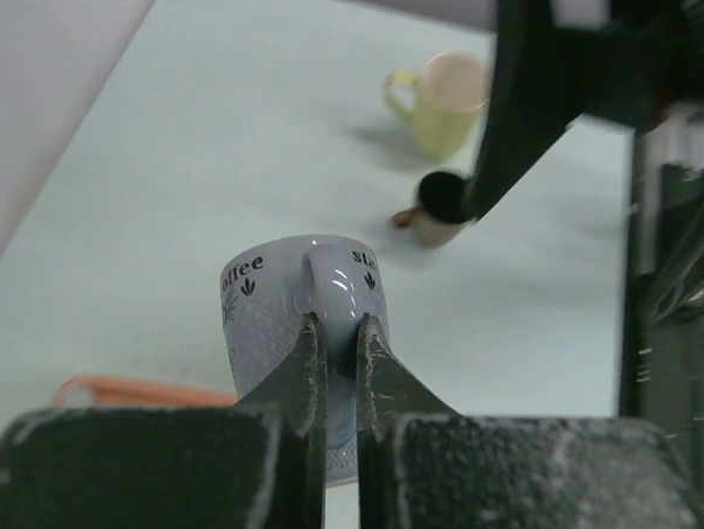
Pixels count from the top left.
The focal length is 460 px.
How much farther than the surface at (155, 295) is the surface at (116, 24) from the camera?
about 4.2 inches

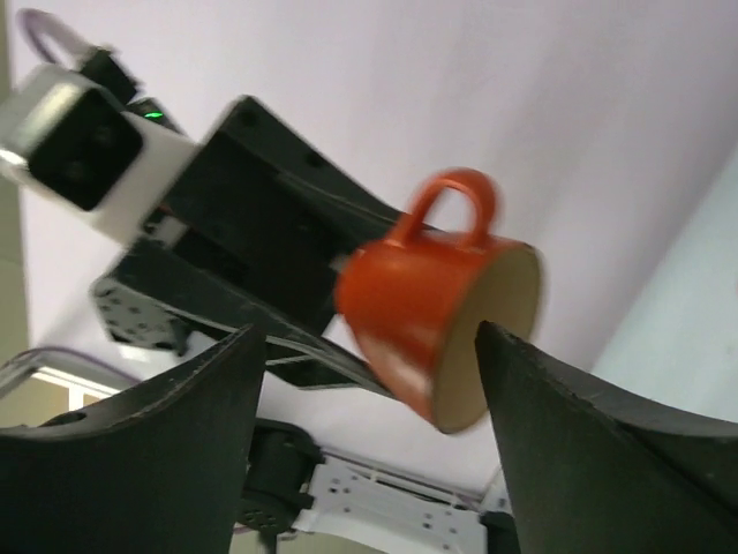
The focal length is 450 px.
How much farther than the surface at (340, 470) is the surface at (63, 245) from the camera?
about 8.9 inches

